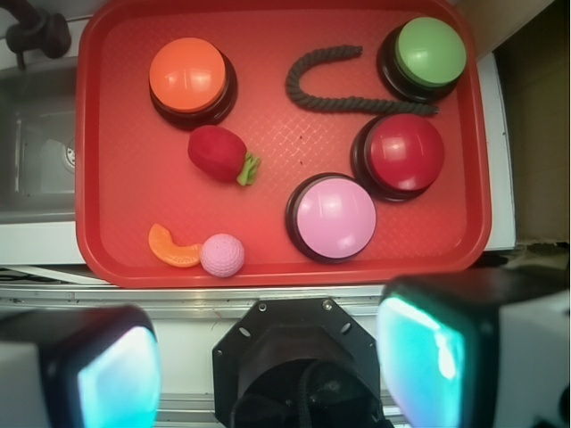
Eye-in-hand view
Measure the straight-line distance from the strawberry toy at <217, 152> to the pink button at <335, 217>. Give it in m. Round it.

0.12

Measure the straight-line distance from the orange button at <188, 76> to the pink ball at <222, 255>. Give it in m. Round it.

0.17

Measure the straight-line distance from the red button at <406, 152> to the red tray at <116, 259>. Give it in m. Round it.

0.30

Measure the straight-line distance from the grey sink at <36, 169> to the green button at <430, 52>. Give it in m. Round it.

0.42

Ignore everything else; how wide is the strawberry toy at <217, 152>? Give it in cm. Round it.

4

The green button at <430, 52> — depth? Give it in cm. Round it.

27

